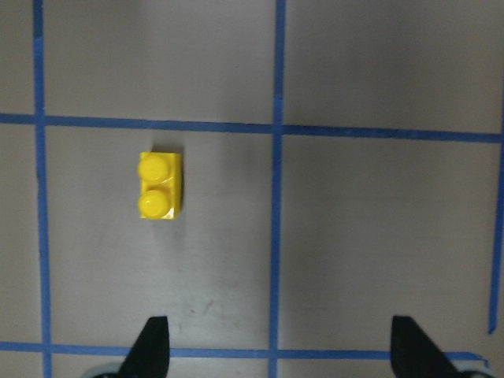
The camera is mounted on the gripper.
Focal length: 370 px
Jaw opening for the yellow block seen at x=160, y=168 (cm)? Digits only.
3.9
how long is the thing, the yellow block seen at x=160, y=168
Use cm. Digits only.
6.1
